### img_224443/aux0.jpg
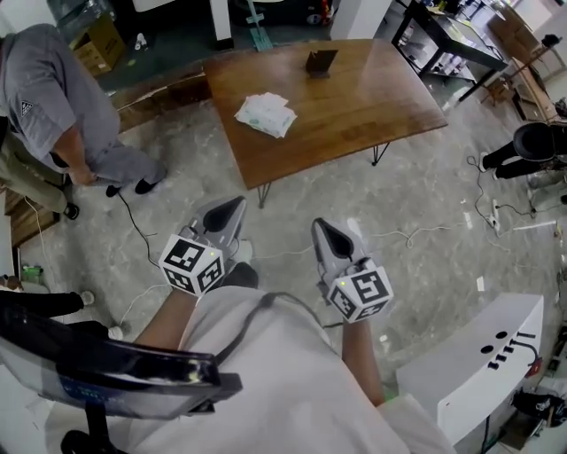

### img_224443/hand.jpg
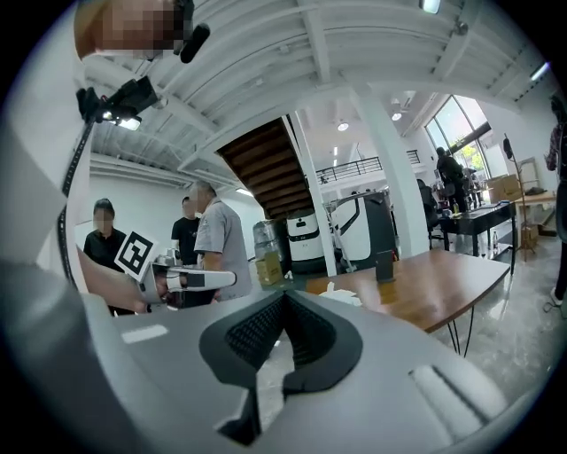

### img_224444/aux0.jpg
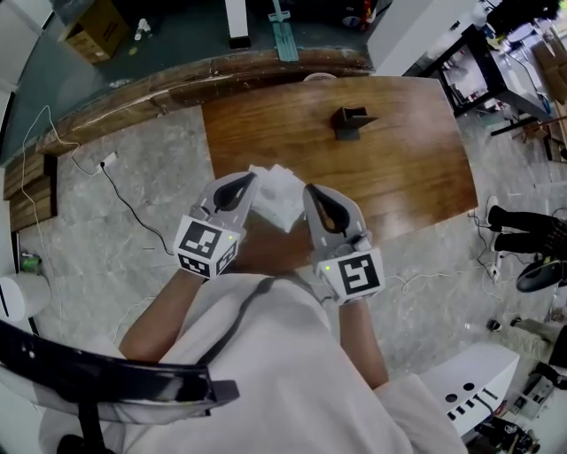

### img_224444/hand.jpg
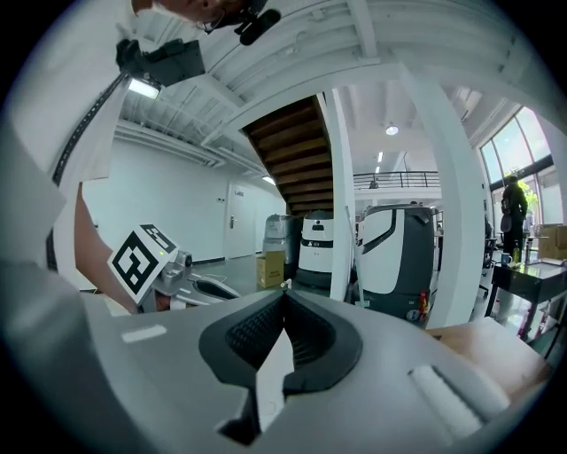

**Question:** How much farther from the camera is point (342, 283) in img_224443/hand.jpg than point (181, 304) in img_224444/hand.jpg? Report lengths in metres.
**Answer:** 0.57 metres

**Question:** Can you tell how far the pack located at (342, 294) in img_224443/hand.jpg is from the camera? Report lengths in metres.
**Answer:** 0.47 metres

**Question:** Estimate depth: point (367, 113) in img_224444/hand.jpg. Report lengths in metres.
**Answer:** 3.37 metres

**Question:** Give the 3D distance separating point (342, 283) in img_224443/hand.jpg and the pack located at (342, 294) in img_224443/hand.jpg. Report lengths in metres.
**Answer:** 0.24 metres

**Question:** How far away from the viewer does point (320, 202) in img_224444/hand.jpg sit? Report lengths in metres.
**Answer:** 2.72 metres

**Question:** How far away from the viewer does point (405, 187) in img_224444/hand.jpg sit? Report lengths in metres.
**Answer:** 3.91 metres

